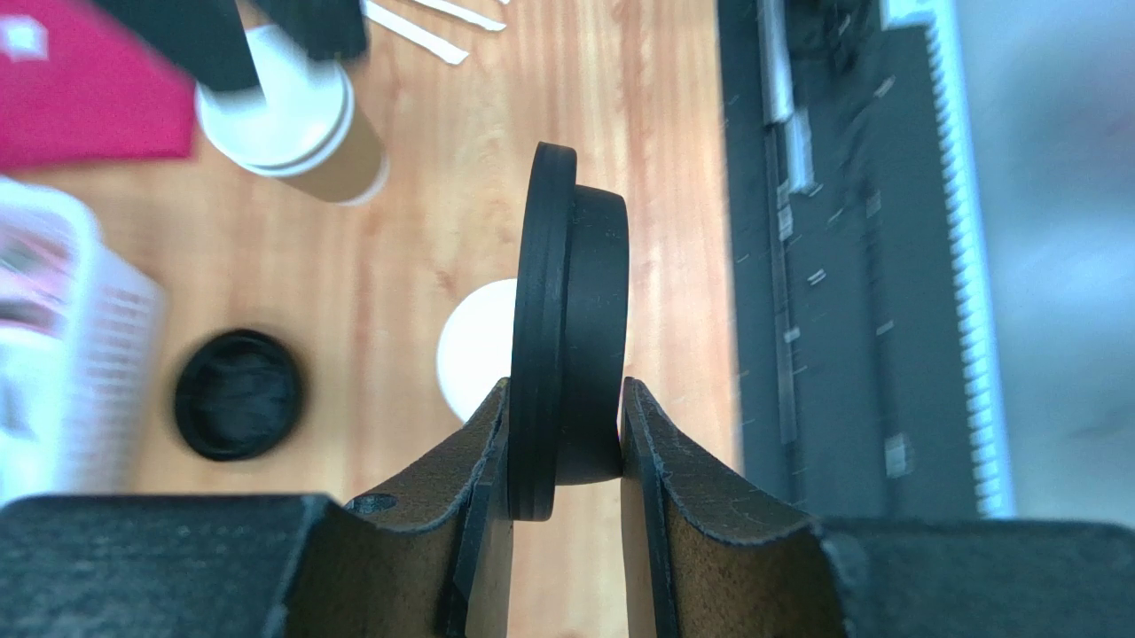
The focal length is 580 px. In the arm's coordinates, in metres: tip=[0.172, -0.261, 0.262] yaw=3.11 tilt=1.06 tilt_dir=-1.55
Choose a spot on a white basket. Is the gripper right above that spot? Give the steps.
White basket: at (66, 360)
Spot straight below the gripper: (572, 397)
Offset right in the picture ≈ -0.300 m
Offset up in the picture ≈ 0.026 m
Picture right, in the arm's axes = (cos(yaw), sin(yaw)) = (cos(3.11), sin(3.11)) = (-1.000, 0.032)
Picture up, in the arm's axes = (-sin(yaw), cos(yaw)) = (-0.032, -1.000)
Move = offset right × picture right + offset up × picture up = -0.300 × (-1.000, 0.032) + 0.026 × (-0.032, -1.000) = (0.299, -0.036) m
Goal = tip + move = (0.172, -0.261) + (0.299, -0.036) = (0.471, -0.297) m
Length of the move = √(0.299² + (-0.036)²) = 0.301 m
Lined up (within 0.02 m)? 0.301 ≥ 0.02, so no
